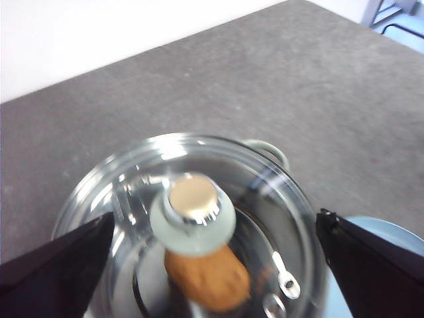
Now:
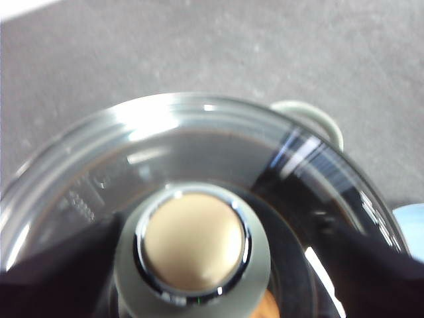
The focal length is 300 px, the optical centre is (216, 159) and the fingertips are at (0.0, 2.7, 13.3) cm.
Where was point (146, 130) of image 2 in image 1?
[163, 157]
